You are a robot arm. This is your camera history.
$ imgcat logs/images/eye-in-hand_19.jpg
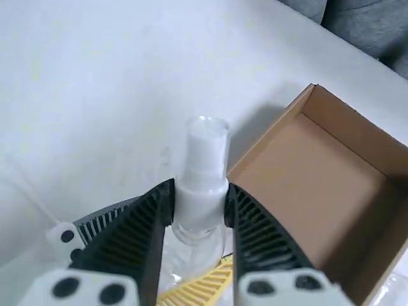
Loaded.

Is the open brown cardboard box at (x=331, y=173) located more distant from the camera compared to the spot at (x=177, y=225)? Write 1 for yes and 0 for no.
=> 1
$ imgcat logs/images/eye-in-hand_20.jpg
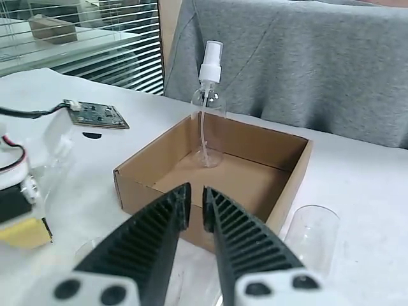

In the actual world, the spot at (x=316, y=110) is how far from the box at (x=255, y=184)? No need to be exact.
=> around 19 cm
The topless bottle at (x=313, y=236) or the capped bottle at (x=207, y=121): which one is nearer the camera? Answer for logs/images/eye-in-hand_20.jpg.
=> the topless bottle
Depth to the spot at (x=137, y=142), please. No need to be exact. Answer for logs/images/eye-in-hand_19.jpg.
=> around 33 cm
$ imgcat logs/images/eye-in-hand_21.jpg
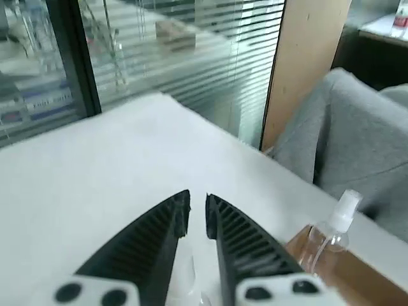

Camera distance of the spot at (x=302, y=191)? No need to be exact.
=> around 50 cm
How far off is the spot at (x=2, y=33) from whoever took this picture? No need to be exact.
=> around 51 cm
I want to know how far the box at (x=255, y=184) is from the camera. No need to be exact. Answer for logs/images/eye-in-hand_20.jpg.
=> around 35 cm
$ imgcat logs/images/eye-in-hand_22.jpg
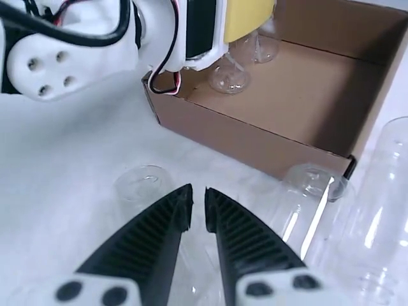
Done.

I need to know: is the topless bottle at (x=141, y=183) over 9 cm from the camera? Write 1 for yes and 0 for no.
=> 1
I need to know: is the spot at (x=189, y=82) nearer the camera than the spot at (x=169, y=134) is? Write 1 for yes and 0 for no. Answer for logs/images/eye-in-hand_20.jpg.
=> 0
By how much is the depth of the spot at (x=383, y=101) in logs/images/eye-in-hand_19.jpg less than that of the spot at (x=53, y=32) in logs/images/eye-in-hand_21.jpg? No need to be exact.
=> 20 cm
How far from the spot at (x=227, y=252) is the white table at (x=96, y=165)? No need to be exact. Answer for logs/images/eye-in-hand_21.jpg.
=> around 47 cm
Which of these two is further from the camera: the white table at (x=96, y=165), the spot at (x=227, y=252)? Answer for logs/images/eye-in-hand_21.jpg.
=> the white table at (x=96, y=165)
